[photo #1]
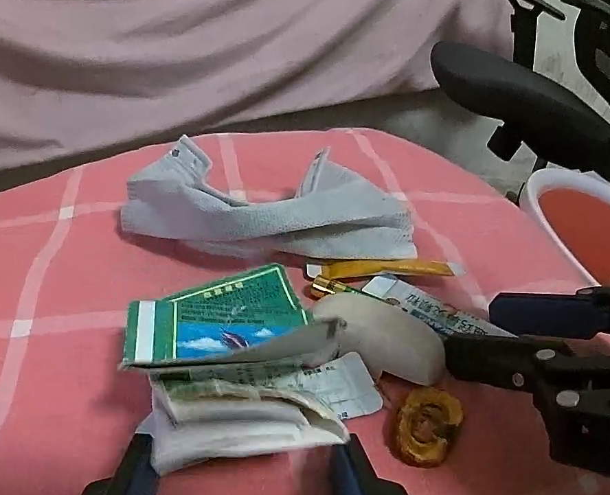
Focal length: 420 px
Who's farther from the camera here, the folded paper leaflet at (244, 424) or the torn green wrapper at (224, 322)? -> I'd go with the torn green wrapper.
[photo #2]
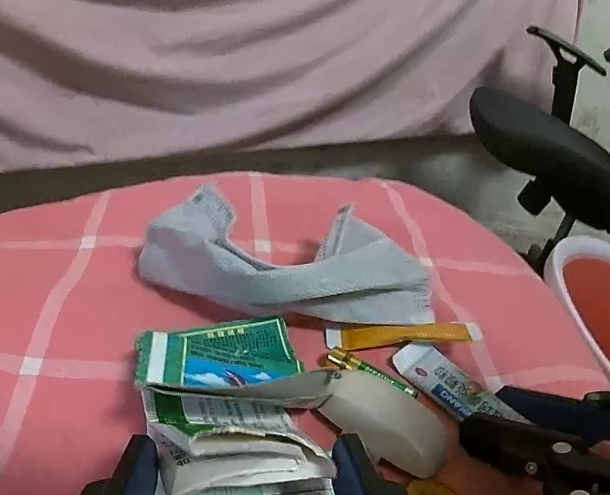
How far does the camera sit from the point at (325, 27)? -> About 87.6 centimeters.
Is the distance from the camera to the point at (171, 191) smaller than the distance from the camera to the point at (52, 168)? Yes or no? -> yes
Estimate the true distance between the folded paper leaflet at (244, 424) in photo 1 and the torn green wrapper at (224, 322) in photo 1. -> Best guess: 3.6 centimeters.
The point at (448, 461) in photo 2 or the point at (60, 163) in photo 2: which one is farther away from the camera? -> Farther: the point at (60, 163) in photo 2
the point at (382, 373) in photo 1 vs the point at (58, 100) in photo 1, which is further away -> The point at (58, 100) in photo 1 is further.
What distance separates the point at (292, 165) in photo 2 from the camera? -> That's 112.2 centimeters.
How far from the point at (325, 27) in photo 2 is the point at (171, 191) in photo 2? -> Looks like 77.2 centimeters.
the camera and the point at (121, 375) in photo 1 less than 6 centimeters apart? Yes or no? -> no
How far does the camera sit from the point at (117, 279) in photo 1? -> It's 17.3 centimeters away.
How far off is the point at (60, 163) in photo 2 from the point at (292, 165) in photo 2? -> Looks like 59.0 centimeters.
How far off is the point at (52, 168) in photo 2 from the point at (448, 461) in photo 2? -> Best guess: 109.6 centimeters.
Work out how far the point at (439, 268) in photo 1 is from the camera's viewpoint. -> That's 20.0 centimeters.
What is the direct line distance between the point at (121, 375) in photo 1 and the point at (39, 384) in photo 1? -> Close to 3.1 centimeters.
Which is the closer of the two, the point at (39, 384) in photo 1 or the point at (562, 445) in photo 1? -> That would be the point at (562, 445) in photo 1.
